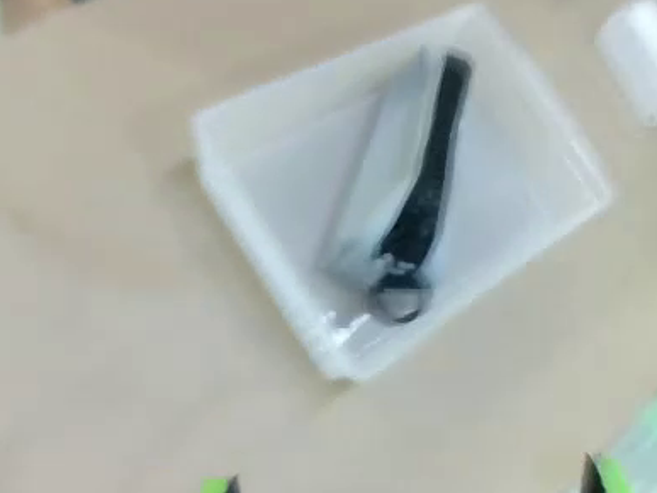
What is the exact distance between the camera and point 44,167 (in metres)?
0.450

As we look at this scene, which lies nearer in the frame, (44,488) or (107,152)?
(44,488)

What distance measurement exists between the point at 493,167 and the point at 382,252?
203mm

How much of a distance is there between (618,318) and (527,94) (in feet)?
0.793

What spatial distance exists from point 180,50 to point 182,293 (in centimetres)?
22.1

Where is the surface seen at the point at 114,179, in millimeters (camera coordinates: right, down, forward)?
(-169, -55, 465)

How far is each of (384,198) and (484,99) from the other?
216mm

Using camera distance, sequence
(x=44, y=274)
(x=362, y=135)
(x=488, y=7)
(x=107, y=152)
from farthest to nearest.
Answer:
(x=488, y=7)
(x=362, y=135)
(x=107, y=152)
(x=44, y=274)

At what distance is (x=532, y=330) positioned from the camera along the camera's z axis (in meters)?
0.534

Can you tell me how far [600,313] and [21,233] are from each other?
20.64 inches

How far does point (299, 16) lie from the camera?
568 mm

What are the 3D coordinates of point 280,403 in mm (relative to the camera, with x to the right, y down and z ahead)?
(-36, 116, 446)

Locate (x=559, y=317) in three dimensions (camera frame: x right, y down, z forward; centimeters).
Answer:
(21.7, 6.4, 54.7)

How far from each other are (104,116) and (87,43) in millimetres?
80

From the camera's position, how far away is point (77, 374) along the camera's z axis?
16.08 inches

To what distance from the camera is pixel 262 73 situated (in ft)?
1.755

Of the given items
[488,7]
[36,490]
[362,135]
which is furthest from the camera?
[488,7]

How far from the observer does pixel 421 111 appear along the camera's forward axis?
476 millimetres

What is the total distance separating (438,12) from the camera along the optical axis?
2.042 ft

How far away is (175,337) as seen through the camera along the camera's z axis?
17.29 inches

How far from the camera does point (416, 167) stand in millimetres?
438

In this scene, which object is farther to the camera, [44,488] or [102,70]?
[102,70]

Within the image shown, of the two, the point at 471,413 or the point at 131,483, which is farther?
the point at 471,413
